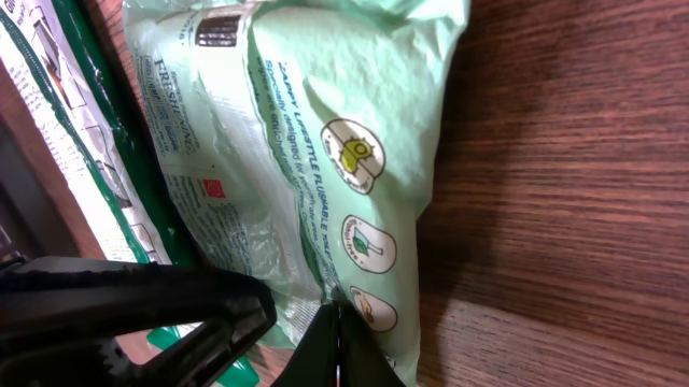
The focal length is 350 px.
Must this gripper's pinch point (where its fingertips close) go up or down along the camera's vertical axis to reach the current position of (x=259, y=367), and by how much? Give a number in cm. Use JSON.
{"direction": "down", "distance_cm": 6.3}

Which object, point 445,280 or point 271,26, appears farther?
point 445,280

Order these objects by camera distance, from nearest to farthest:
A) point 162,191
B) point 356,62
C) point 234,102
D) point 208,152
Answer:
1. point 356,62
2. point 234,102
3. point 208,152
4. point 162,191

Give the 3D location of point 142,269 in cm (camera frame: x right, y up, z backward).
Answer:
(-6.5, -2.5, -11.4)

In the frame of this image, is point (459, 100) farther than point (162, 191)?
No

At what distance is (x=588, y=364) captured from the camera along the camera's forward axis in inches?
2.99

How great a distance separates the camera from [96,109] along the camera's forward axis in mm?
149

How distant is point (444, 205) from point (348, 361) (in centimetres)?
4.0

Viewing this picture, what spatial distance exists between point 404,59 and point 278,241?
6.7 centimetres

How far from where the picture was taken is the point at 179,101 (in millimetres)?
98

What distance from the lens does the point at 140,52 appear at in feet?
0.34

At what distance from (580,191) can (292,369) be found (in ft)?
0.20

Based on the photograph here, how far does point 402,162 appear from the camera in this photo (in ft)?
0.22

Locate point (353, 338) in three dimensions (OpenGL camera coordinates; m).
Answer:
(0.003, -0.030, -0.072)

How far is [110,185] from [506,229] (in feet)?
0.60

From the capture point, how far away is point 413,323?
87mm

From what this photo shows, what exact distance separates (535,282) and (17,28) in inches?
9.35

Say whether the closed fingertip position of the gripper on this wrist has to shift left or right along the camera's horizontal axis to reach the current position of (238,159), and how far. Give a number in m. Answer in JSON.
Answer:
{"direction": "left", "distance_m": 0.028}

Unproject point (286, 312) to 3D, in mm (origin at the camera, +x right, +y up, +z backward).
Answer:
(-19, -41, -121)

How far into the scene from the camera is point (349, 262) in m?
0.08

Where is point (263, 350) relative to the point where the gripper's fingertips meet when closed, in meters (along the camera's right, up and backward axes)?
(-0.041, -0.049, -0.088)

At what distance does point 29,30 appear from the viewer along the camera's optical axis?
15.6 cm

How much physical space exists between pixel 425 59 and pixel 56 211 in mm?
464

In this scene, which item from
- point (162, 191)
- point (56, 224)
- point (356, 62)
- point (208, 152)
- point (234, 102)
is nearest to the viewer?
point (356, 62)

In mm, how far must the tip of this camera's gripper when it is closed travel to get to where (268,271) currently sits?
33

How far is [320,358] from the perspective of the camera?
64 millimetres

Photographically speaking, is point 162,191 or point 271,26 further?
point 162,191
